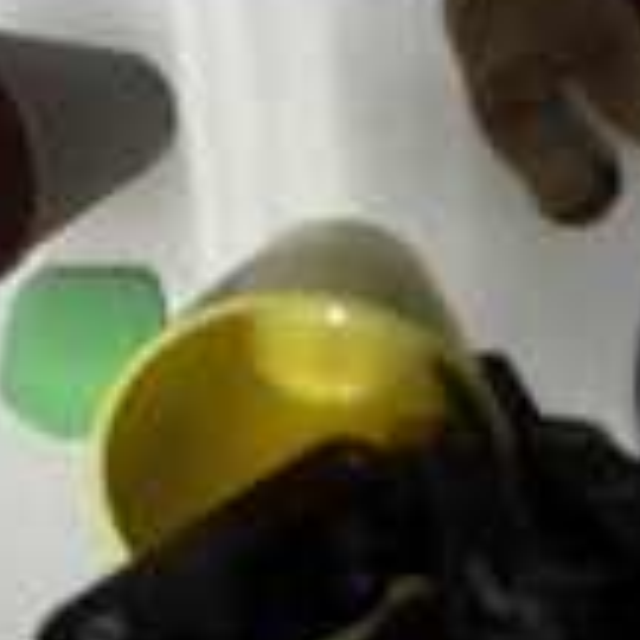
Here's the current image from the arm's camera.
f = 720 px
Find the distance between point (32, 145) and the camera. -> roughly 23.0 cm
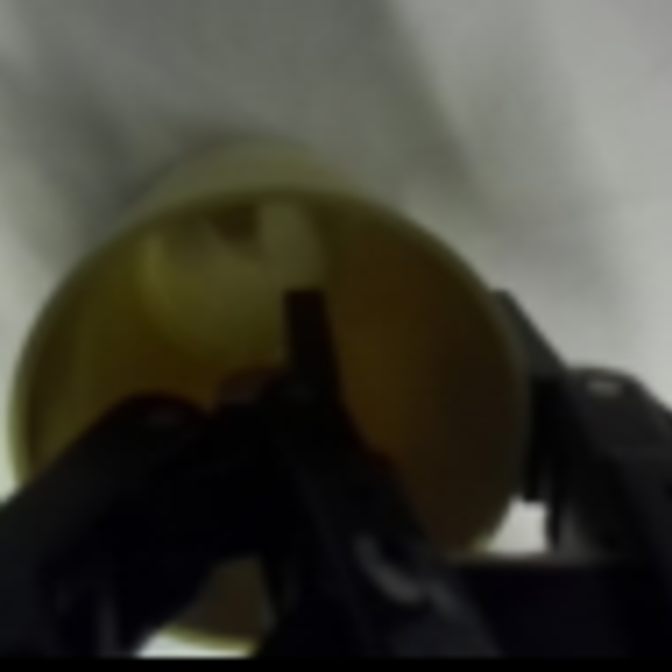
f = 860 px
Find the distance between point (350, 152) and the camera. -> roughly 19.6 cm
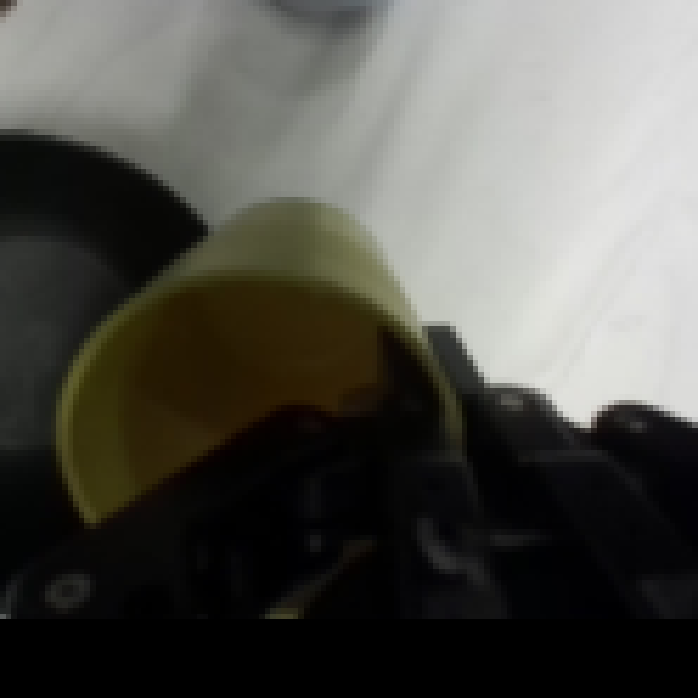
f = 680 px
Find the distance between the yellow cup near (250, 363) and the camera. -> roughly 20.0 cm
